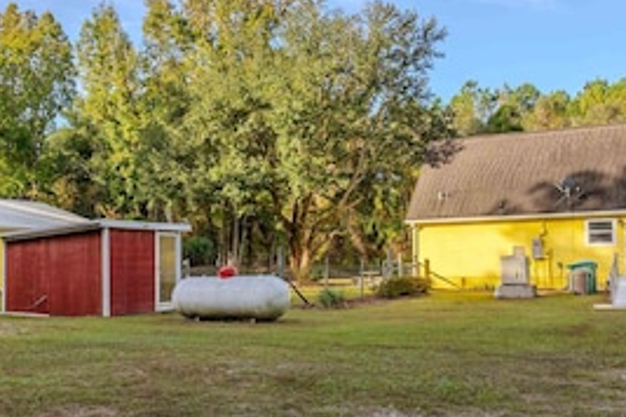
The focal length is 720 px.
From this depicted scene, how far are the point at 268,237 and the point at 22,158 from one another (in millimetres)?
13850

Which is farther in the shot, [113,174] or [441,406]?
[113,174]

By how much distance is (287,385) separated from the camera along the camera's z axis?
6541mm

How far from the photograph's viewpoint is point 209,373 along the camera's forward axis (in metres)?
7.20

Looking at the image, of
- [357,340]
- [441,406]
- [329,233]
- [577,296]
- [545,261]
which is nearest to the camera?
[441,406]

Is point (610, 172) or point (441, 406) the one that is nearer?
point (441, 406)

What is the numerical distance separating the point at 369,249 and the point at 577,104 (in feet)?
76.1

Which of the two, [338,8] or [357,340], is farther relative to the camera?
[338,8]

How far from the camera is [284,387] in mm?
6423

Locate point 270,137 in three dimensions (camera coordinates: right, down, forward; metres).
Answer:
(-1.51, -2.45, 25.24)

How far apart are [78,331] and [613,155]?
62.7 feet

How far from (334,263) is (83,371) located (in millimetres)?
34721

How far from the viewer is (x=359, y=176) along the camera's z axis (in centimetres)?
2566

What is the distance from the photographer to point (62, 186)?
38018 mm

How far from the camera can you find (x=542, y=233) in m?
23.0

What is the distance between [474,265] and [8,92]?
2702cm

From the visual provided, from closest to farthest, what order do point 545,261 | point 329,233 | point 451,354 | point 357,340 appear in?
1. point 451,354
2. point 357,340
3. point 545,261
4. point 329,233

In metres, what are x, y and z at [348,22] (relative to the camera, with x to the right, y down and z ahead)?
(1.10, -6.06, 24.20)

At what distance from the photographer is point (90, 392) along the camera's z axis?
6.18 m

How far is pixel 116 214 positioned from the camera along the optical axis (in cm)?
3812

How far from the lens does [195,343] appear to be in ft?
32.3

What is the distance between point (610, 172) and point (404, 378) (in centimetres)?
1901

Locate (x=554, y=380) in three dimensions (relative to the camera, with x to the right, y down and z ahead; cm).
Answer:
(225, 162, 684)
